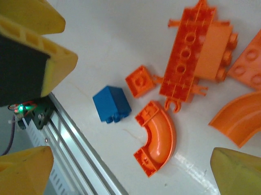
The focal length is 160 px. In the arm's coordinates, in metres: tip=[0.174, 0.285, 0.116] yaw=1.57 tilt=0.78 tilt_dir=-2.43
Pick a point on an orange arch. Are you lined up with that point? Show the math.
Orange arch: pixel (157, 140)
Where the gripper would land if it went straight down: (181, 134)
Error right in the image ≈ -0.025 m
Error up in the image ≈ -0.007 m
Image right, in the arm's axes = (cos(yaw), sin(yaw)) = (cos(1.57), sin(1.57)) = (0.001, 1.000)
Image up, in the arm's axes = (-sin(yaw), cos(yaw)) = (-1.000, 0.001)
Move = error right · image right + error up · image up = -0.025 · (0.001, 1.000) + (-0.007) · (-1.000, 0.001) = (0.007, -0.025) m
Target = tip + move = (0.174, 0.285) + (0.007, -0.025) = (0.181, 0.260) m
Distance to move = √(0.007² + (-0.025)²) = 0.026 m
Lined up (within 0.02 m)? 0.026 ≥ 0.02, so no
